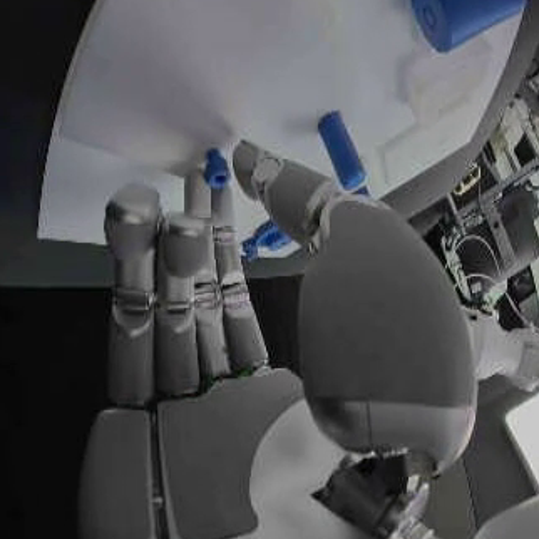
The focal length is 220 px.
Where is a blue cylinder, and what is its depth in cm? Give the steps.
Pixel: (343, 154)
Edge pixels: (326, 114), (356, 187)
Size in the image = √((356 - 326)² + (187 - 114)²) = 79 px
Actual size ≈ 4.1 cm
Depth = focal length × actual size / size in the image = 220 × 4.1 / 79 = 11.4 cm
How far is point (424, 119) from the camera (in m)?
0.154
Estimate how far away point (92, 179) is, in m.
0.109
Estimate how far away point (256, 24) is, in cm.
7.6
